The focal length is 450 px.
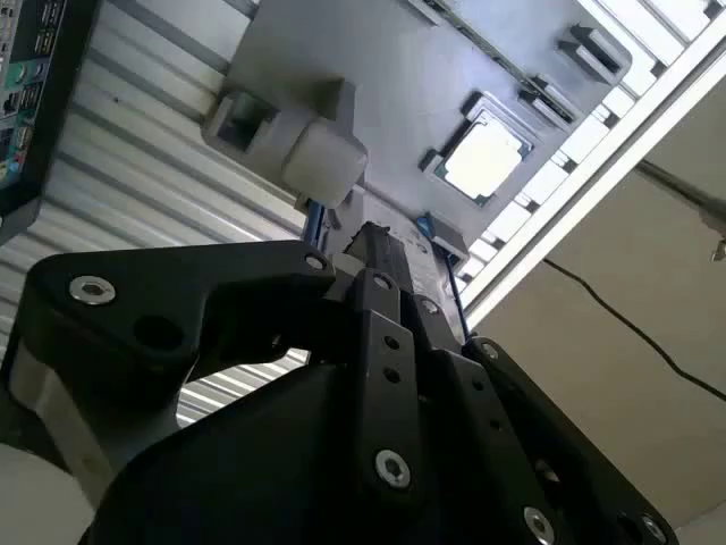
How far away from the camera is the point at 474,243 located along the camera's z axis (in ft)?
1.221

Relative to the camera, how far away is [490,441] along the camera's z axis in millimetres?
78

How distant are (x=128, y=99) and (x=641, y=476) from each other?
8.222 feet

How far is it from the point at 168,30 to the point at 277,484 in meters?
0.312

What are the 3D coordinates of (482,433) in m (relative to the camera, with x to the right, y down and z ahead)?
(0.021, 0.029, 0.079)

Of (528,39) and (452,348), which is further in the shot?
(528,39)

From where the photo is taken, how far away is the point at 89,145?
1.083 feet

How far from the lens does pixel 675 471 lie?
2026 mm

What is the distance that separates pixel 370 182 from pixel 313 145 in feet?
0.482

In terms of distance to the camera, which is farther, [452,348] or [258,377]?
[258,377]

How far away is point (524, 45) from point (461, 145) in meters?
0.072

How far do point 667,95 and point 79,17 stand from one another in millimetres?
396

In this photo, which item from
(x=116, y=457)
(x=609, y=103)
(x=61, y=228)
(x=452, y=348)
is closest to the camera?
(x=116, y=457)

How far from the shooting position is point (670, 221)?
4.225 ft

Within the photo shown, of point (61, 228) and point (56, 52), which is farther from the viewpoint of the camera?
point (61, 228)

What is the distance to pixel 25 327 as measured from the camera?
0.070m

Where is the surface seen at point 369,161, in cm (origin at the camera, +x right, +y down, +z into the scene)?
(0.6, -7.8, 32.2)

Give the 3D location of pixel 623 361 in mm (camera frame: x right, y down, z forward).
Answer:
(950, 330, 1614)

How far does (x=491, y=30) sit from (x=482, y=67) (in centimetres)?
2.2

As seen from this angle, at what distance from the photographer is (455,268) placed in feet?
1.122

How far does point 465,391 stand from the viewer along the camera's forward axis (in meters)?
0.090

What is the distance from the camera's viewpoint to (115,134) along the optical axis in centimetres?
32.4

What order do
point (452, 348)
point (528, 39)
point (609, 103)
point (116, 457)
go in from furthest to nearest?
point (609, 103), point (528, 39), point (452, 348), point (116, 457)
